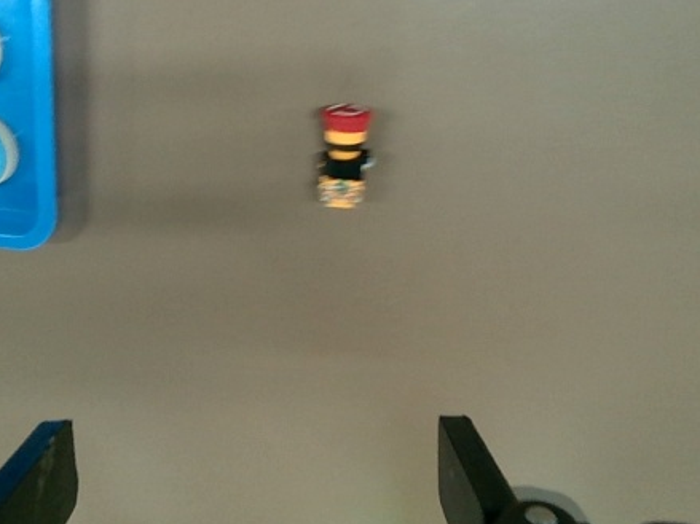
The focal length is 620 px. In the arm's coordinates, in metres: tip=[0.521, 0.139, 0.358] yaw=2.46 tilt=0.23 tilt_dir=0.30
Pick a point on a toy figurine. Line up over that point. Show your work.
Toy figurine: at (343, 158)
Where the gripper would land: (333, 153)
Error right in the picture ≈ 0.007 m
Error up in the picture ≈ -0.004 m
Picture right, in the arm's axes = (cos(yaw), sin(yaw)) = (cos(2.46), sin(2.46)) = (-0.777, 0.630)
Picture up, in the arm's axes = (-sin(yaw), cos(yaw)) = (-0.630, -0.777)
Move = error right × picture right + error up × picture up = 0.007 × (-0.777, 0.630) + (-0.004) × (-0.630, -0.777) = (-0.003, 0.008) m
Goal = tip + move = (0.521, 0.139) + (-0.003, 0.008) = (0.518, 0.147) m
Distance to move = √((-0.003)² + 0.008²) = 0.009 m
Lined up before the move (within 0.02 m)? 0.009 < 0.02, so yes
